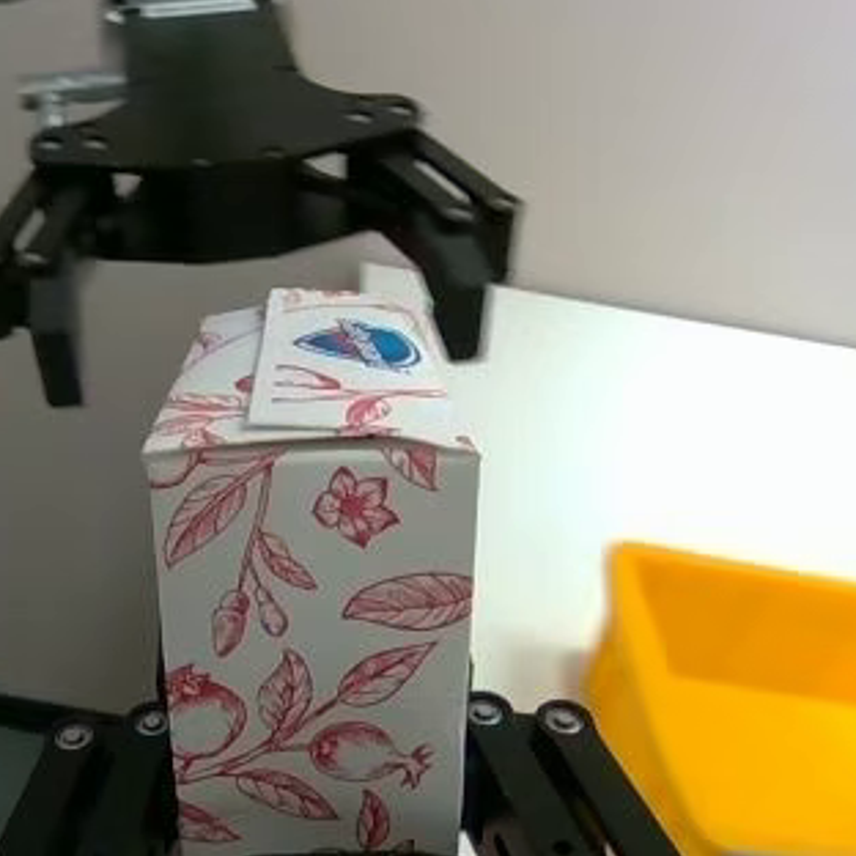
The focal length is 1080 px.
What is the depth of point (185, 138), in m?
0.246
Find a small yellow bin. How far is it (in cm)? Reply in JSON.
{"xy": [794, 717], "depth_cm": 48.8}
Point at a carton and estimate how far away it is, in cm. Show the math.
Position in the image: (311, 456)
Edges: (159, 583), (471, 566)
Size in the image = √((471 - 159)² + (583 - 566)²) = 312 px
True size ≈ 3.7 cm
Distance from the camera = focal length × true size / size in the image = 1080 × 3.7 / 312 = 12.8 cm
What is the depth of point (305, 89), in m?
0.265
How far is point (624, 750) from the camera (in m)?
0.444
